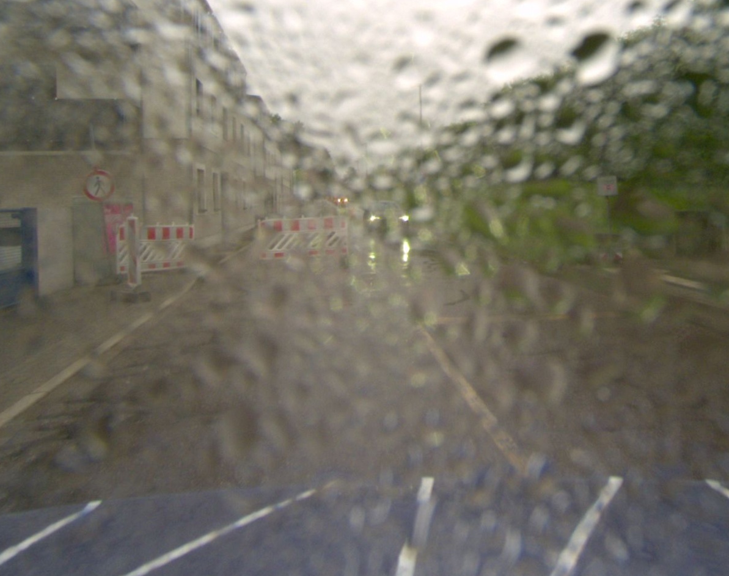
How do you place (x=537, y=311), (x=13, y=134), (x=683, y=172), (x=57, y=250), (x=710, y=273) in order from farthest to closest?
(x=13, y=134)
(x=683, y=172)
(x=57, y=250)
(x=710, y=273)
(x=537, y=311)

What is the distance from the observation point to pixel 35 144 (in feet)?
48.3

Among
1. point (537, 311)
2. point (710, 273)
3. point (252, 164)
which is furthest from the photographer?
point (252, 164)

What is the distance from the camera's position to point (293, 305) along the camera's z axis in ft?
29.7

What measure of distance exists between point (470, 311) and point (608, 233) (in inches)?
249

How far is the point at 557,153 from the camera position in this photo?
780 inches

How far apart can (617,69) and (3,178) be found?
17.0 metres

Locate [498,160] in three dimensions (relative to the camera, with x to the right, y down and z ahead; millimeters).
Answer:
(6813, -6278, 26418)

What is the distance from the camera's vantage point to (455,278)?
11.4 metres

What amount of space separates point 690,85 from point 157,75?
14.1 metres

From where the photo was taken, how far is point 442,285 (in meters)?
10.5

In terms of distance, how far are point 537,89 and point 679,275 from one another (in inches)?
499

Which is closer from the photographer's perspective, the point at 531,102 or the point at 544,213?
the point at 544,213

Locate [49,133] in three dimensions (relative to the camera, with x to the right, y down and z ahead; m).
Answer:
(-7.70, -3.91, 14.44)

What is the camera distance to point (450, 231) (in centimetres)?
2263

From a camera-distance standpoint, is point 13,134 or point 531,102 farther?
point 531,102

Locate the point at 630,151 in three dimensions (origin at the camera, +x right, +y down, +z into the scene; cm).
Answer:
(768, -387, 1476)

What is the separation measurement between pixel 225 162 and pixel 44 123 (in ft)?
27.6

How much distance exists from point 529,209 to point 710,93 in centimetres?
771

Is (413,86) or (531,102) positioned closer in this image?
(531,102)

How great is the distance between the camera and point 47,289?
34.0 feet

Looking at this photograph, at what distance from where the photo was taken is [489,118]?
25.6 m

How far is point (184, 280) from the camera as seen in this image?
41.5ft
